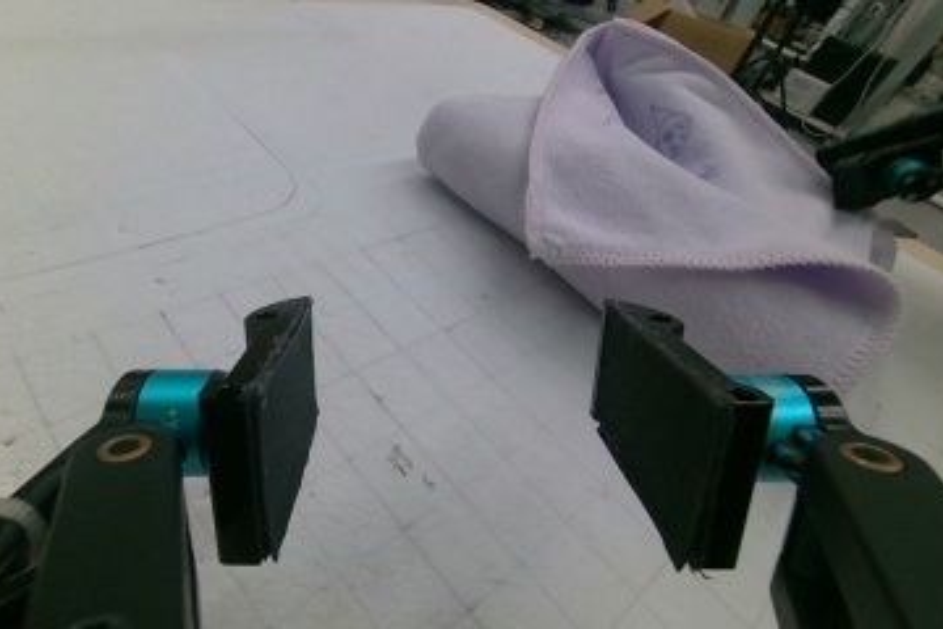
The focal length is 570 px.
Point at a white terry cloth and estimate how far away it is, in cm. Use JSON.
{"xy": [635, 171], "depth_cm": 20.7}
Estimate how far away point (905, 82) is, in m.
2.700
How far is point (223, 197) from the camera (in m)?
0.224
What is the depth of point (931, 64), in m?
2.847
